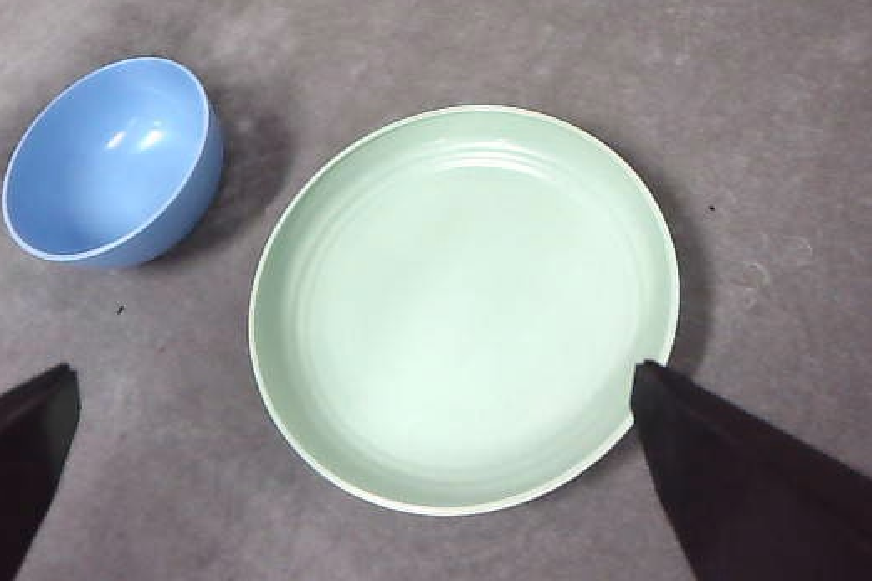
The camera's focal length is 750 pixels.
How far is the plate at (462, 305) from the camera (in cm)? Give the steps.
True size: about 19.8 cm
Opposite edges: (356, 495), (567, 124)
Size in the image = sqrt((567 - 356)^2 + (495 - 124)^2) = 427 px
Distance from the camera = focal length * true size / size in the image = 750 * 19.8 / 427 = 34.8 cm
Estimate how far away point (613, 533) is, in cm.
30.2
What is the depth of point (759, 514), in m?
0.09
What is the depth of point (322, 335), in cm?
38.1
